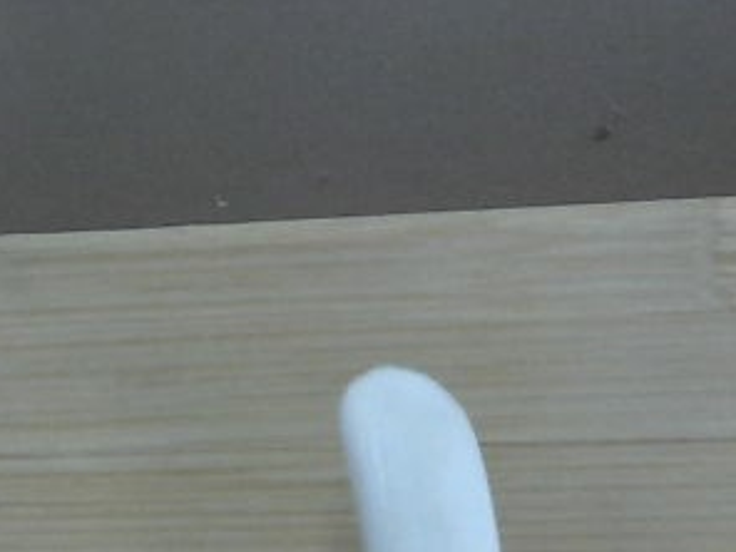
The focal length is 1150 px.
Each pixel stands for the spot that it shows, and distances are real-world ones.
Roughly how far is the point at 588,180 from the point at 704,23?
38 millimetres

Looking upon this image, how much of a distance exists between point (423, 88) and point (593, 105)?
3.3cm

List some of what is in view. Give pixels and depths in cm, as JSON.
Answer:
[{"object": "spoon", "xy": [423, 550], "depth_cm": 15.1}]

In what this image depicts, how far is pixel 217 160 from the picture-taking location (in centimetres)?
23.0

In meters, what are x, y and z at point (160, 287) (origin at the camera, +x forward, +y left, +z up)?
(0.217, 0.039, -0.002)

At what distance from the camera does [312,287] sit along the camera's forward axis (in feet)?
0.703

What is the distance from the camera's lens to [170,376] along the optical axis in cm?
21.8

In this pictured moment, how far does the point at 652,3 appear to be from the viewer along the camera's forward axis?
0.221 meters

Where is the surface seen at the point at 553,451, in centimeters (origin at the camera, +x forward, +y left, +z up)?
(21.1, -3.3, -3.1)

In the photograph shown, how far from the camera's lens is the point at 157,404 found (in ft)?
0.715

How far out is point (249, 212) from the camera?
230 millimetres

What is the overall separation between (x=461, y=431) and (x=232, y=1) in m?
0.112

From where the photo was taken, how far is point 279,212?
0.753 feet

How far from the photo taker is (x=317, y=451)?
21.5 cm

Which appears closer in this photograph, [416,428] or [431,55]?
[416,428]

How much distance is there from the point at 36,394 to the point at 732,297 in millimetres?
130

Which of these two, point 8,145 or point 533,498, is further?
point 8,145

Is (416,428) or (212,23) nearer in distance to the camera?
(416,428)
